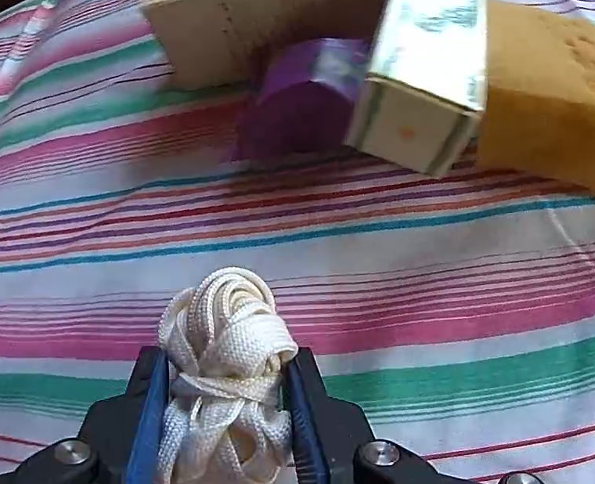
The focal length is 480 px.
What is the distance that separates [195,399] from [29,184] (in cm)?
15.5

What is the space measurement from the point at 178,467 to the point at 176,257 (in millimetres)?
79

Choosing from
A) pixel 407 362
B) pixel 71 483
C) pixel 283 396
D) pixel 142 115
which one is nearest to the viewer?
pixel 71 483

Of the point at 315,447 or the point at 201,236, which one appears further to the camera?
the point at 201,236

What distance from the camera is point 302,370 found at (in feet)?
0.348

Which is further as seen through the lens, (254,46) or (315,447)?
(254,46)

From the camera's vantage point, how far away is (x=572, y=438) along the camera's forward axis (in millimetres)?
105

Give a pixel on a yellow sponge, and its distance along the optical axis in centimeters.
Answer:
(563, 95), 11.7 centimeters

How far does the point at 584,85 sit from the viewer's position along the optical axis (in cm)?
11.9

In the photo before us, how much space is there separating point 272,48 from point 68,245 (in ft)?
0.370

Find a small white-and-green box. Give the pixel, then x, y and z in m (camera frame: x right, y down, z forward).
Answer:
[423,71], at (0.033, -0.042, 0.113)

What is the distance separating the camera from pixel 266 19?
169 millimetres

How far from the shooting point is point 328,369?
132 mm

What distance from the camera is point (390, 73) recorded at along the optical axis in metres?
0.112

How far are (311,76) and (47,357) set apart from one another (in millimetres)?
132

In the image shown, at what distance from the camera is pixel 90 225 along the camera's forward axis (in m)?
0.177

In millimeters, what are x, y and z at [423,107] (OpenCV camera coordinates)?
(32, -33, 114)

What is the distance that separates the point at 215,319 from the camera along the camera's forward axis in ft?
0.349

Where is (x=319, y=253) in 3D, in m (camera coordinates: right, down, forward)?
(0.007, 0.004, 0.151)
